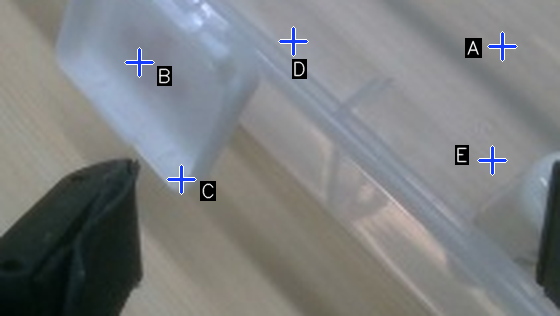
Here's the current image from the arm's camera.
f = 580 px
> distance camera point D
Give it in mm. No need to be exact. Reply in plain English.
Approximately 252 mm.
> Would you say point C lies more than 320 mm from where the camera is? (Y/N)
N
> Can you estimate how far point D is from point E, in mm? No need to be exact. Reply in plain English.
About 98 mm, straight-line.
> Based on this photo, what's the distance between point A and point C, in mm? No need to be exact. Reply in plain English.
Roughly 156 mm.
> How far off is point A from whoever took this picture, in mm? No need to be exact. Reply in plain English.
The depth is 248 mm.
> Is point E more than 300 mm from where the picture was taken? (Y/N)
N
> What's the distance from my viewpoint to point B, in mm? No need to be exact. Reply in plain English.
176 mm from the camera.
